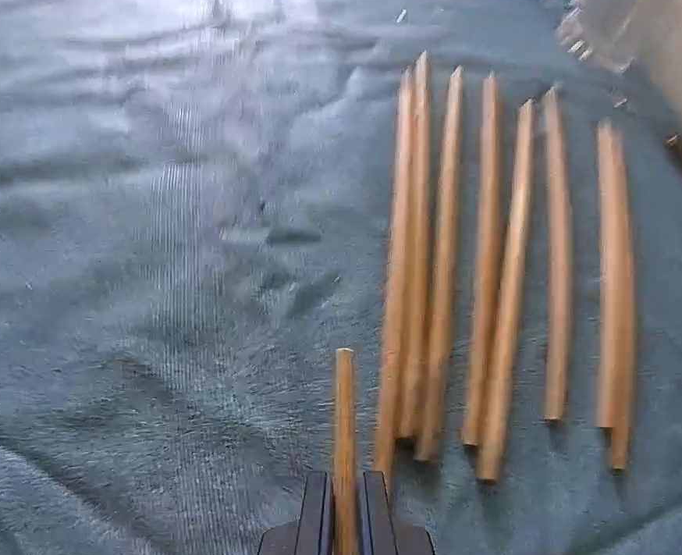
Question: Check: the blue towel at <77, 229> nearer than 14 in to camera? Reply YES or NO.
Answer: YES

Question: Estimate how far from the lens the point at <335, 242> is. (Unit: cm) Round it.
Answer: The camera sees the point at <335, 242> at a depth of 18 cm.

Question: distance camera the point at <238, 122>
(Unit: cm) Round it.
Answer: The estimated depth of the point at <238, 122> from the camera is 21 cm.

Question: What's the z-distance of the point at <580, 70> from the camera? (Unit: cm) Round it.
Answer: The camera sees the point at <580, 70> at a depth of 34 cm.

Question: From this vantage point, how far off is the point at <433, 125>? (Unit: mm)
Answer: The z-distance from the camera to the point at <433, 125> is 240 mm.

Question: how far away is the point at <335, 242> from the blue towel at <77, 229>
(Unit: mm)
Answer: The 3D distance between the blue towel at <77, 229> and the point at <335, 242> comes to 101 mm.

